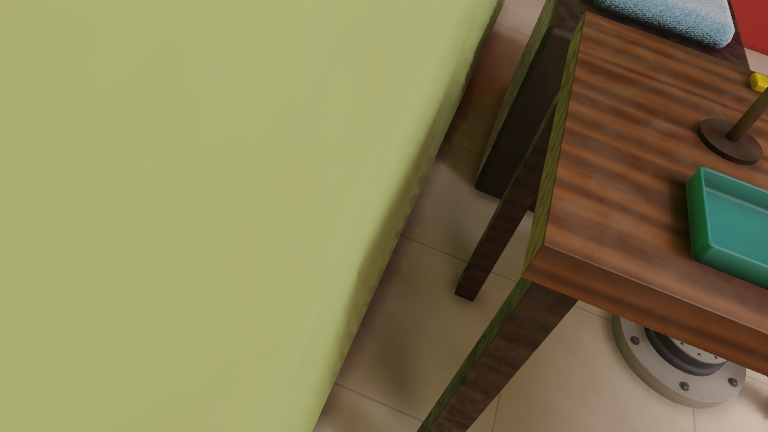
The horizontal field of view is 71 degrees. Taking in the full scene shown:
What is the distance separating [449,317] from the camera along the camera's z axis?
4.720ft

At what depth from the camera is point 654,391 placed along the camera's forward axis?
1.416 meters

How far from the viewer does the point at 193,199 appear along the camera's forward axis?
153 mm

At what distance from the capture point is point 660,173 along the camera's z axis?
2.229 ft

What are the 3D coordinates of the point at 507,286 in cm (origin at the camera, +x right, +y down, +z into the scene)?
(35.3, 20.2, 154.9)

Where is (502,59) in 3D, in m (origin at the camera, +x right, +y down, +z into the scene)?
(0.525, -0.694, 2.399)

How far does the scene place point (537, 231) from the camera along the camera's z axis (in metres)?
0.606

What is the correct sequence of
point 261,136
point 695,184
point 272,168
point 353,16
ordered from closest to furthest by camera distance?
point 261,136
point 272,168
point 353,16
point 695,184

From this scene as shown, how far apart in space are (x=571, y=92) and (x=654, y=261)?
0.296m

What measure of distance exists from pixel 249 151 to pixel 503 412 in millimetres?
1258

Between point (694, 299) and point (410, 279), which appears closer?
point (694, 299)

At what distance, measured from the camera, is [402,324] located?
1.395m

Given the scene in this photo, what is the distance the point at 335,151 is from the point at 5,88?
0.757ft

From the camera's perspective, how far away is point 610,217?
60.4cm

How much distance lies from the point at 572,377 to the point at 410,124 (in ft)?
3.348

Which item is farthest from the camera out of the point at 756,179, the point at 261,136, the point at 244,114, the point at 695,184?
the point at 756,179

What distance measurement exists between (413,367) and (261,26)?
124.8 centimetres

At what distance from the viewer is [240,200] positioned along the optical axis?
0.190m

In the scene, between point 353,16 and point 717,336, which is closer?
point 353,16

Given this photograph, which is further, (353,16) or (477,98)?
(477,98)

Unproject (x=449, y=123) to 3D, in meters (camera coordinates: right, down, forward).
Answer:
(0.233, -0.329, 1.927)

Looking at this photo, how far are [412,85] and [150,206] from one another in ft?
1.370

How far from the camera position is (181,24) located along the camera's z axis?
11.4cm
